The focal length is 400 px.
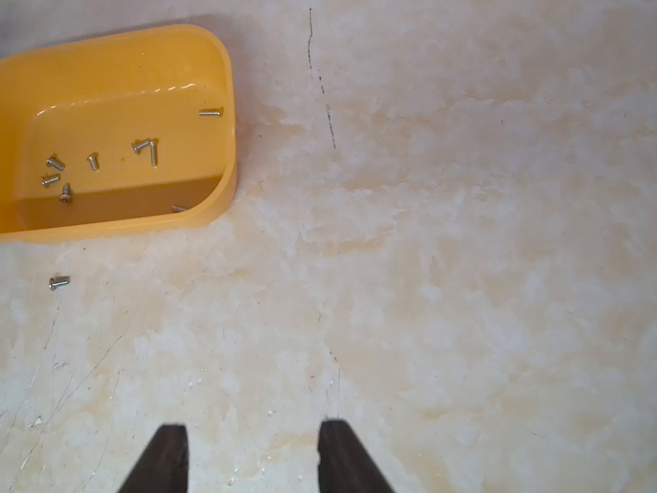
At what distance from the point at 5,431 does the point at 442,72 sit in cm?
49.2

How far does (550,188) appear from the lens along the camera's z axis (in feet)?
1.22

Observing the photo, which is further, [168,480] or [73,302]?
[73,302]

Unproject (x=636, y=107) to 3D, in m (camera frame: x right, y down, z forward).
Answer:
(0.250, -0.110, 0.391)

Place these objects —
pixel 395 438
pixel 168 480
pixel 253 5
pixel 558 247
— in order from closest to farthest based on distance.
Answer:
pixel 168 480 < pixel 395 438 < pixel 558 247 < pixel 253 5

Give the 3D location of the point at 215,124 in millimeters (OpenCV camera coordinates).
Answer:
(-109, -110, 365)

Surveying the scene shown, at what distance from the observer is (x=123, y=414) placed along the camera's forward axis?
31.1 cm

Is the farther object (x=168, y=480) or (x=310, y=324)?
(x=310, y=324)

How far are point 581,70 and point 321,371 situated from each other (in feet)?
1.09

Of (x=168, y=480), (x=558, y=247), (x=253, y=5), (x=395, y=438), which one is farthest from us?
(x=253, y=5)

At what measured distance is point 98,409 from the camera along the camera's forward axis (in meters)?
0.31

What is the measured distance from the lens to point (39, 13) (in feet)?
1.27

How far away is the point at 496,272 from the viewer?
354 mm

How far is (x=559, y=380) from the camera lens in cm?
34.0

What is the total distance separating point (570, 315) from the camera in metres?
0.35

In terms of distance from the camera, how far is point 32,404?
306 millimetres

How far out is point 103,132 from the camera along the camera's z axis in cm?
35.7

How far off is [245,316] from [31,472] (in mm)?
218

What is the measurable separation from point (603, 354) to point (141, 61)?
0.44 m

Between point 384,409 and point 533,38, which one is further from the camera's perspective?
point 533,38

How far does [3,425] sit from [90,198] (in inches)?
7.92

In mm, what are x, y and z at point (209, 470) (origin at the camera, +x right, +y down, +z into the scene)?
(-95, 165, 308)

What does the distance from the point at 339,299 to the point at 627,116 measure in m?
0.28
